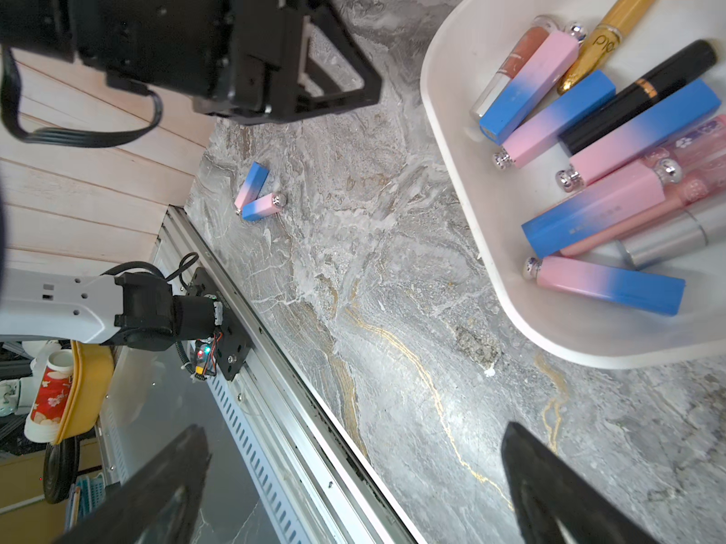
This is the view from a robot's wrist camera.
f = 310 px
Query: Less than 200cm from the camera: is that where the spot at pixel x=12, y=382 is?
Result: yes
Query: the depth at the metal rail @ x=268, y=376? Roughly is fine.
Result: The camera is 40cm from the metal rail @ x=268, y=376.
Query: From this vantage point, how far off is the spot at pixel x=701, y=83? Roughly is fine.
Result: 18cm from the camera.
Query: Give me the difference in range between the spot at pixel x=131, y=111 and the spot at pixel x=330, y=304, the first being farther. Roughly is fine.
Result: Roughly 17cm farther from the camera.
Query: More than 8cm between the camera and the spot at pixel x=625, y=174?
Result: yes
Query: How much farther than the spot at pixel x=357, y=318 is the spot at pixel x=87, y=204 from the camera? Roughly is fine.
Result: by 23cm
